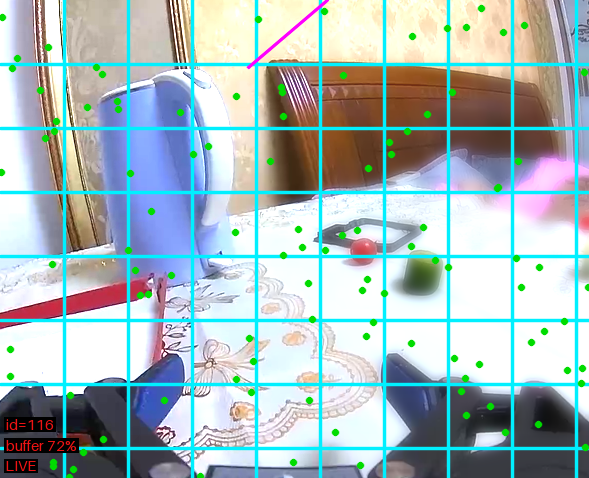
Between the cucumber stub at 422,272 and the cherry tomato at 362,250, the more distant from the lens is the cherry tomato.
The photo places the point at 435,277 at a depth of 31.2 cm.
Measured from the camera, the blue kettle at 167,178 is 38.6 cm away.
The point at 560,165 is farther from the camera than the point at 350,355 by 105.9 cm.
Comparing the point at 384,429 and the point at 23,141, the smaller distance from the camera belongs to the point at 384,429.
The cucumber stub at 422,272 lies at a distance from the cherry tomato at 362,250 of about 9.2 cm.
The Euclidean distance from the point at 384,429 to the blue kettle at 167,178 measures 32.0 cm.
